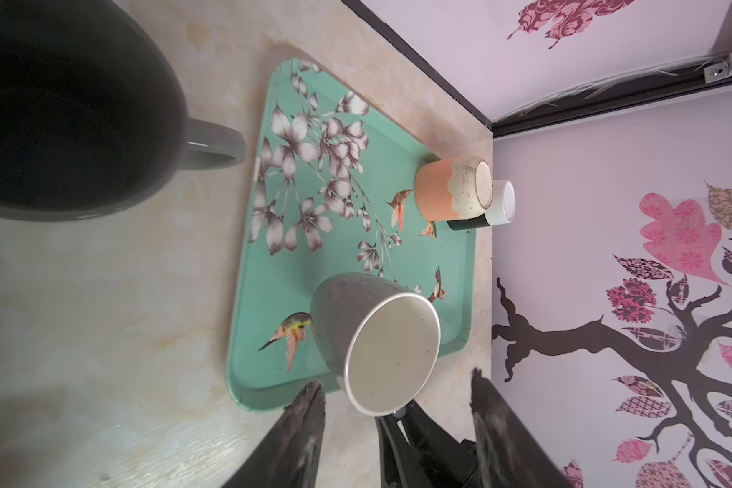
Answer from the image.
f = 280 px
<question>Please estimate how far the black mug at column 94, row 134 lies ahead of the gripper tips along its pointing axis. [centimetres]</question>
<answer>approx. 11.9 cm</answer>
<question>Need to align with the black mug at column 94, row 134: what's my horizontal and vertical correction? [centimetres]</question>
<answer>left by 18.6 cm, up by 6.5 cm</answer>
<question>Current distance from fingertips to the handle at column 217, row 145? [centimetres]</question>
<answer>approx. 13.7 cm</answer>
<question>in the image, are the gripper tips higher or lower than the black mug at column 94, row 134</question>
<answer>lower</answer>
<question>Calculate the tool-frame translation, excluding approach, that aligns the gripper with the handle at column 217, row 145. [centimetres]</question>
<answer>left by 8.9 cm, up by 6.5 cm</answer>
